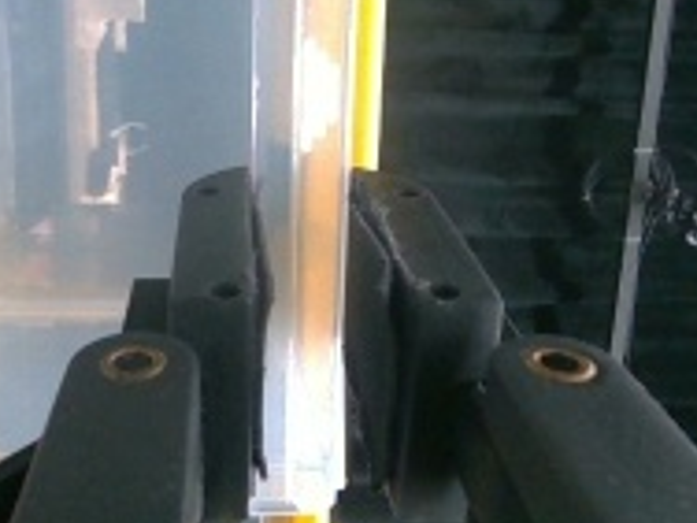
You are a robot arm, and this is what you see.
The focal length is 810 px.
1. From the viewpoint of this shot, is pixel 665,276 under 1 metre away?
no
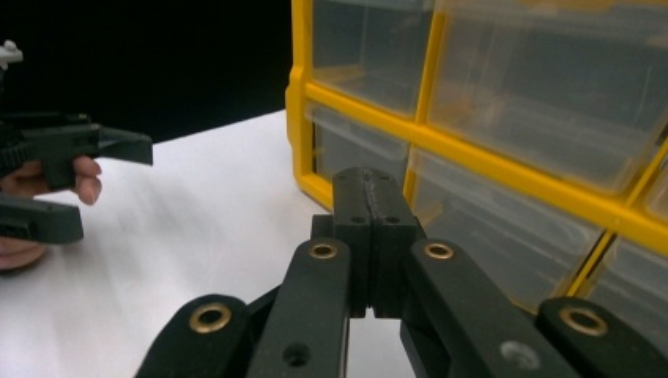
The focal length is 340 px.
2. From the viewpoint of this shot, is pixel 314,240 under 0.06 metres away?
no
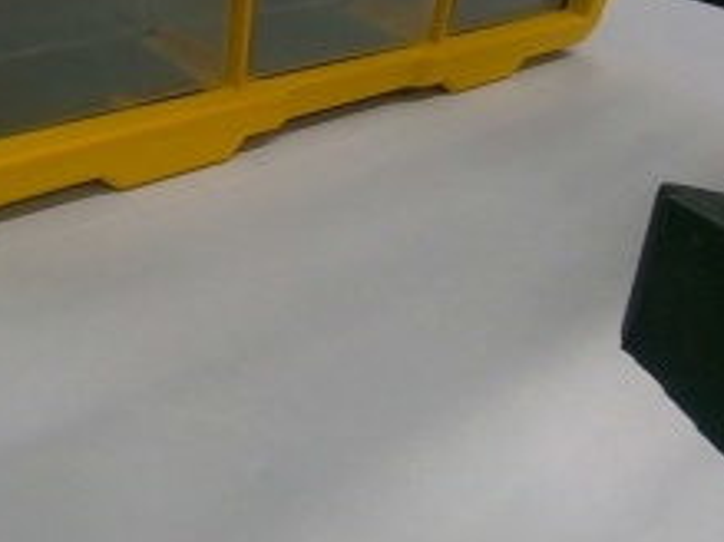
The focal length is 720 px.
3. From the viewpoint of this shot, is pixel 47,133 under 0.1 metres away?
no
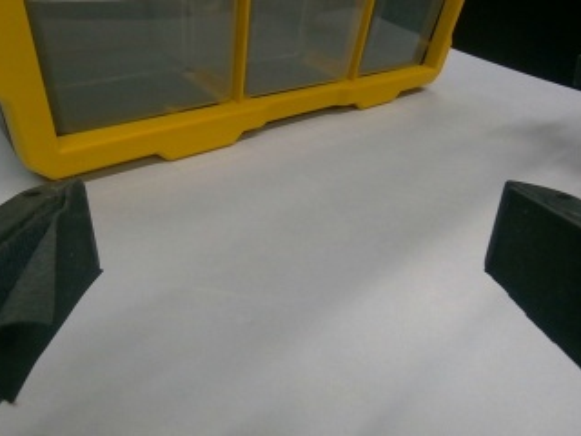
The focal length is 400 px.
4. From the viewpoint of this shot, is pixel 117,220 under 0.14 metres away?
no
